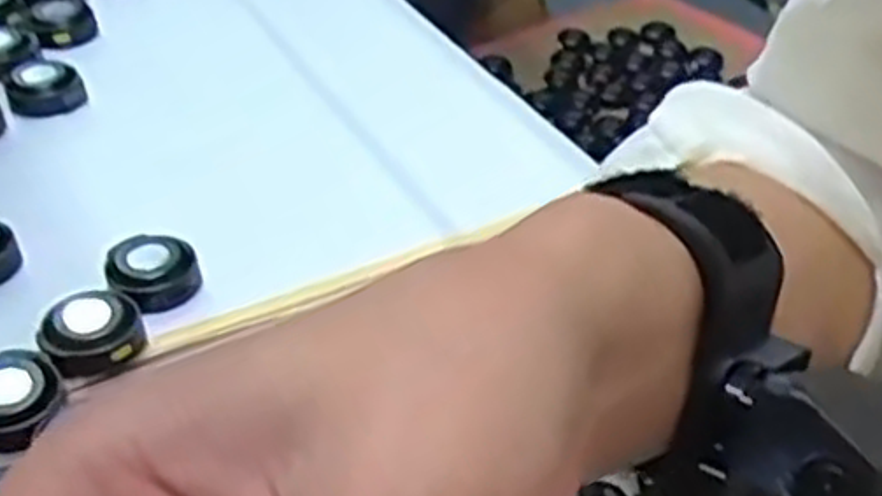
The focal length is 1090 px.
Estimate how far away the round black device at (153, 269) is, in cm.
35.8
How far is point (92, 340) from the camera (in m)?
0.33
